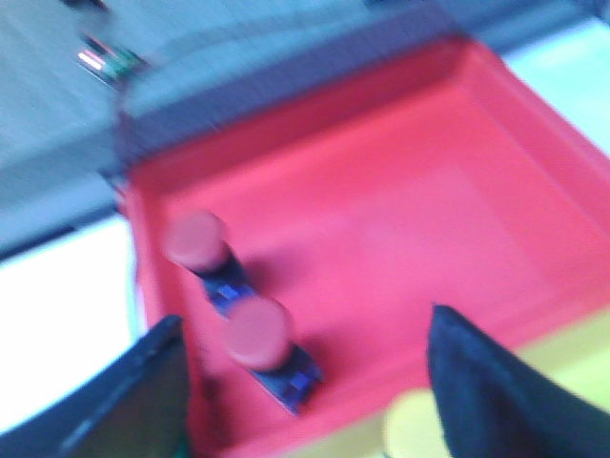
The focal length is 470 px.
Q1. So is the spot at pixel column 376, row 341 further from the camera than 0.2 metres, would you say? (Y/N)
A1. Y

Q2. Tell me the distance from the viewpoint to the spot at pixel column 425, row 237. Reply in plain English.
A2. 0.343 metres, roughly.

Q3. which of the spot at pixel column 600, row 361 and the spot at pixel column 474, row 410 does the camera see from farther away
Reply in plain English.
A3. Probably the spot at pixel column 600, row 361.

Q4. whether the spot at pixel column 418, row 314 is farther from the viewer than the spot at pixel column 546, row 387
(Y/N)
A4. Y

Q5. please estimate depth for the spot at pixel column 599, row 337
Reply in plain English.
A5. About 0.267 metres.

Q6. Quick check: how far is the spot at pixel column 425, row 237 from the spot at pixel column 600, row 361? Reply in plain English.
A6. Roughly 0.128 metres.

